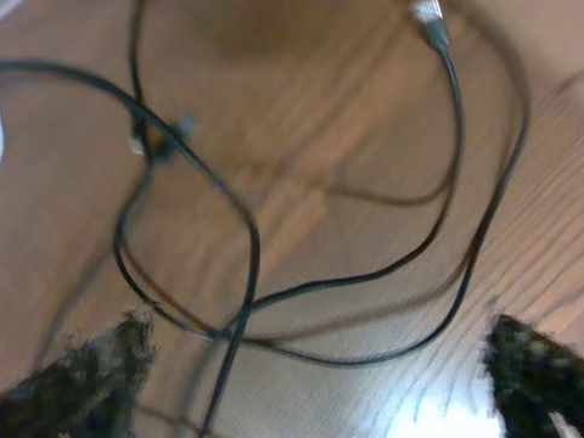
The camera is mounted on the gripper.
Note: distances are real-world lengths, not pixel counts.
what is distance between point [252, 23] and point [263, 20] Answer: 0.9 centimeters.
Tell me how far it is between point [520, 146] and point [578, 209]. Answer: 6.1 centimeters.
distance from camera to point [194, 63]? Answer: 30.2 centimeters.
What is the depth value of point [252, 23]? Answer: 29.7 centimeters.
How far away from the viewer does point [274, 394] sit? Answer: 29.7 centimeters.
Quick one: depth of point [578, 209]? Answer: 27.3 centimeters.
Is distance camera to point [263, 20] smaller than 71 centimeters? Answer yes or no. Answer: Yes.
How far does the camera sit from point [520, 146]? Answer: 27.7 centimeters.
